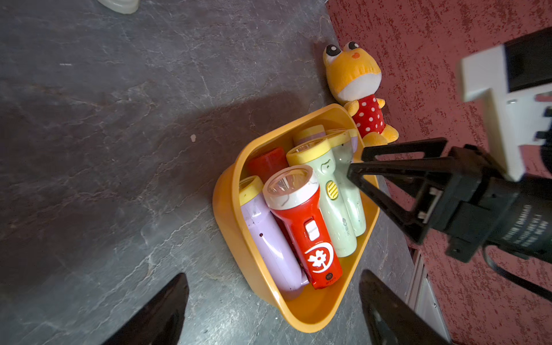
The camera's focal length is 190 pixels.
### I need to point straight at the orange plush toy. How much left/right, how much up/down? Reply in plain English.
14.3 centimeters right and 7.9 centimeters up, roughly.

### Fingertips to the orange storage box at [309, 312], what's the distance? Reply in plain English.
The orange storage box is 11.6 centimeters away.

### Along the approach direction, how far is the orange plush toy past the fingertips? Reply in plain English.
About 32.0 centimeters, forward only.

